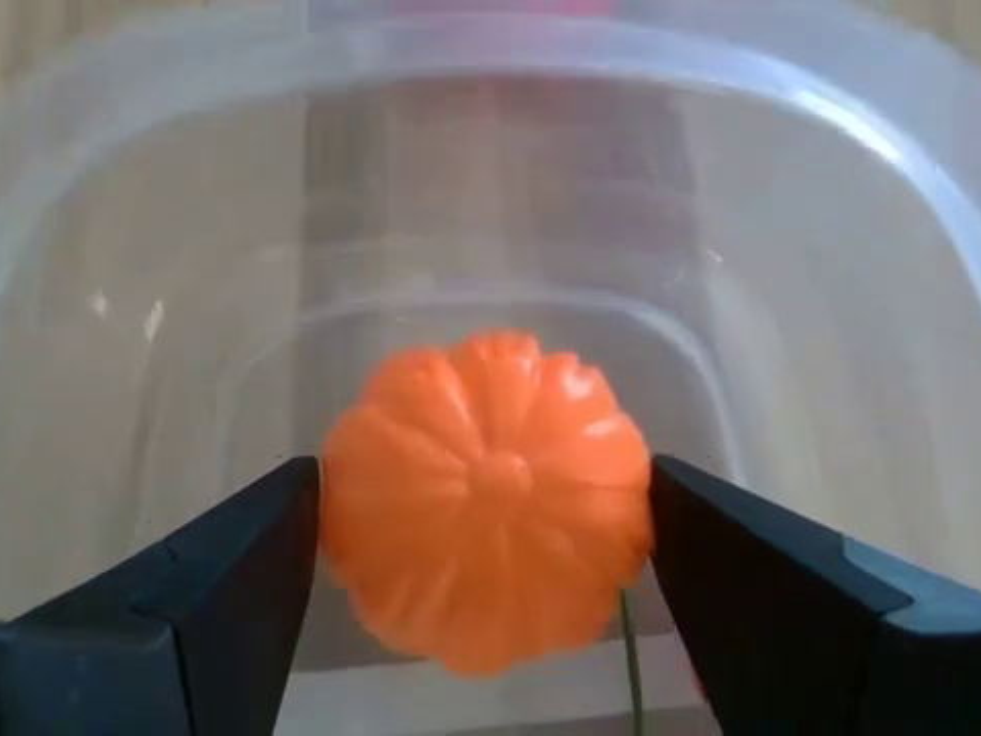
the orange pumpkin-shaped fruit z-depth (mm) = 92
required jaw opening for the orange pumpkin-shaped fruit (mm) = 48
